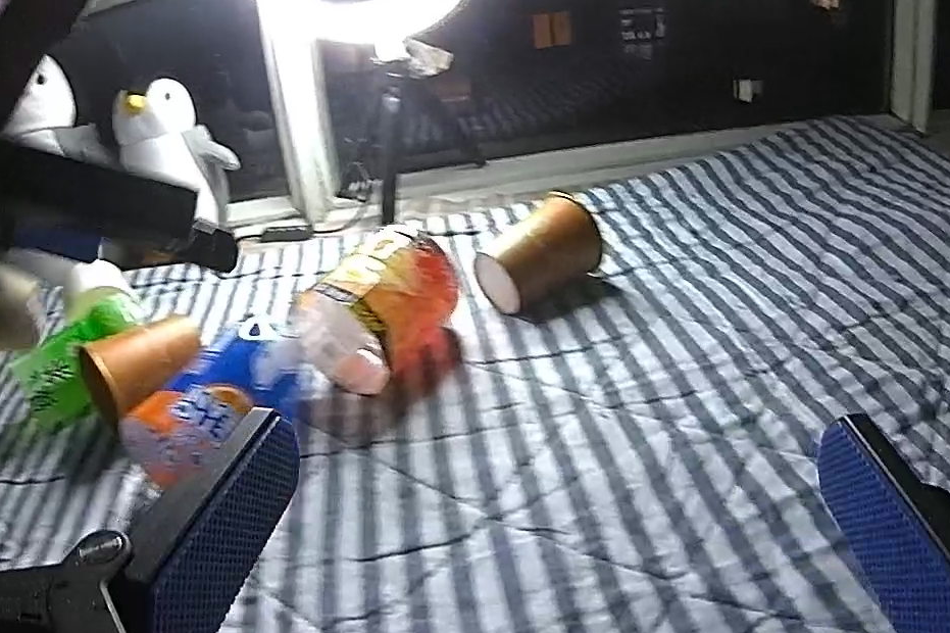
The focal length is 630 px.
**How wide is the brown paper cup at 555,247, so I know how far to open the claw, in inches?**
About 2.3 in.

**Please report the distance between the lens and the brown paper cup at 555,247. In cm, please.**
It's about 48.3 cm away.

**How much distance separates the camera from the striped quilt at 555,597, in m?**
The striped quilt at 555,597 sits about 0.253 m away.

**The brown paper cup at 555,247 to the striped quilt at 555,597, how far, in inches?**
Roughly 10.9 in.

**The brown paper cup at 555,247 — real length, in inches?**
I'd guess 4.1 in.

